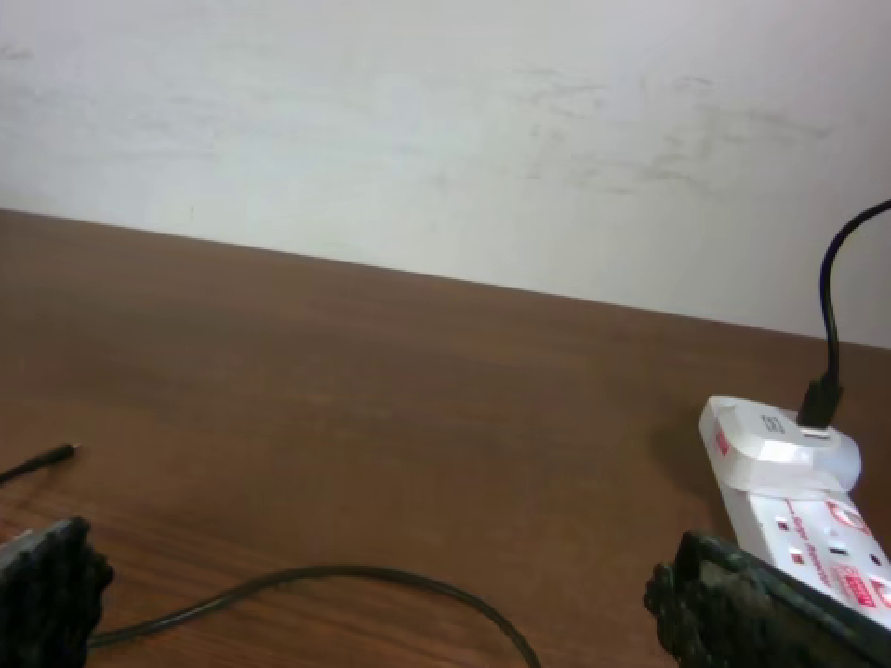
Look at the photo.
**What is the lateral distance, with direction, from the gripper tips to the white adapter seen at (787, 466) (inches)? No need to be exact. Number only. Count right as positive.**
9

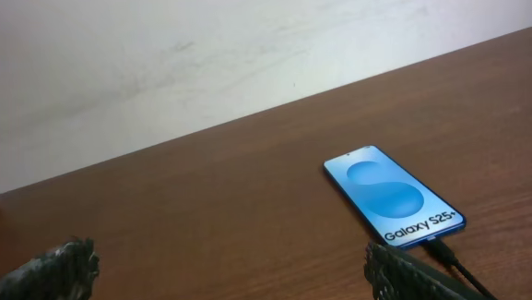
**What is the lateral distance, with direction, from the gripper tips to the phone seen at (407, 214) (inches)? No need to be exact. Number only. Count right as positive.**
7

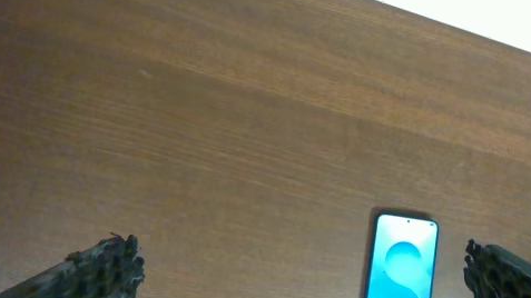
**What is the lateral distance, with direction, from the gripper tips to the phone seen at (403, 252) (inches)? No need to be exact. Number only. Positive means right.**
4

